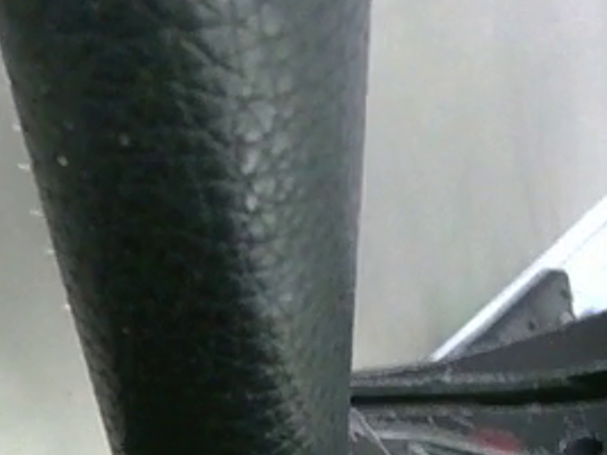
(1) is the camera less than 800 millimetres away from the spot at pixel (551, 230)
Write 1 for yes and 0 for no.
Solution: 1
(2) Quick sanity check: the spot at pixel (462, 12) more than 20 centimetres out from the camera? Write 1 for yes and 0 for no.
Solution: 1
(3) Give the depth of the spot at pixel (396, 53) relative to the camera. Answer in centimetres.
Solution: 43.0 centimetres, roughly.
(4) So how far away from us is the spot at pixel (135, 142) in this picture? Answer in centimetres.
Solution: The camera is 6.0 centimetres from the spot at pixel (135, 142).
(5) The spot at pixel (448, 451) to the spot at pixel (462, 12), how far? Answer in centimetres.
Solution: That's roughly 29.0 centimetres.
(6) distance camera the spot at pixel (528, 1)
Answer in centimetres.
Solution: Looks like 51.0 centimetres.
